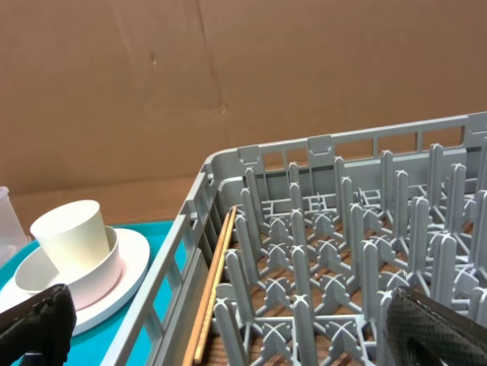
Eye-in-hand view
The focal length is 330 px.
1. From fingertips to the wooden chopstick at (209, 285), what's the distance, in inches? Return JSON.
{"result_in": 9.7}
